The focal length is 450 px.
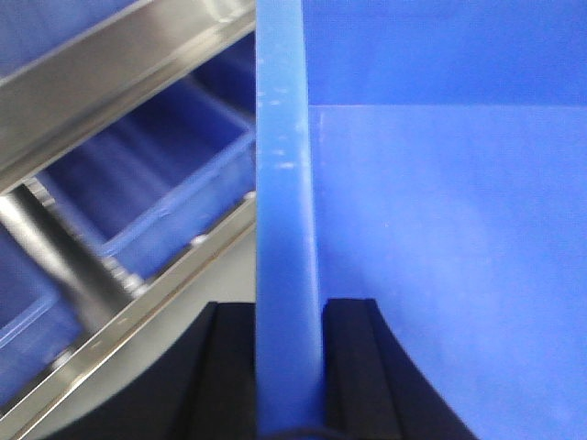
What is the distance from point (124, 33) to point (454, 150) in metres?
0.332

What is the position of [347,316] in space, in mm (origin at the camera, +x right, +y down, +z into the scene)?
(14, 26, 100)

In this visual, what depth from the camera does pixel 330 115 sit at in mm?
324

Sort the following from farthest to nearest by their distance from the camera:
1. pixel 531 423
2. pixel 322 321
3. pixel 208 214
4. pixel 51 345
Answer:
1. pixel 208 214
2. pixel 51 345
3. pixel 531 423
4. pixel 322 321

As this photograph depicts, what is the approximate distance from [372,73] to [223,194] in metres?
0.664

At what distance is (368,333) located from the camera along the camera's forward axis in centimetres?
9.4

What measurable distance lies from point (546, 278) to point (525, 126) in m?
0.107

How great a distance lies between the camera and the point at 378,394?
0.077 meters

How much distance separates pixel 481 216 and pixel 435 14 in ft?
0.424

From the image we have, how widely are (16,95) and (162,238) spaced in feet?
1.586

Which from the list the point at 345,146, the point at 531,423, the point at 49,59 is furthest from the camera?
the point at 49,59

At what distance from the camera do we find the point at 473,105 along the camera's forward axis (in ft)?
1.074

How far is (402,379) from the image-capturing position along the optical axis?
0.263 feet

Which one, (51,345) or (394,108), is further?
(51,345)

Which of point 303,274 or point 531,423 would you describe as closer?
point 303,274

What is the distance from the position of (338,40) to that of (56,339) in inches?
29.80

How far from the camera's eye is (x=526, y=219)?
0.299m

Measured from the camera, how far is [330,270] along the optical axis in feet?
0.932

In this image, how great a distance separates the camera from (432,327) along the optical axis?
269 millimetres

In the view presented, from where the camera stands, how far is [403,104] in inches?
12.86

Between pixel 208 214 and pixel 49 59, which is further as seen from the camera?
pixel 208 214

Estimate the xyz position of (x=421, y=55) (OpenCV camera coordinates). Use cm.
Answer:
(8.5, -8.8, 28.3)

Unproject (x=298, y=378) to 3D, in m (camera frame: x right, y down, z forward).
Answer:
(0.003, 0.035, 0.088)
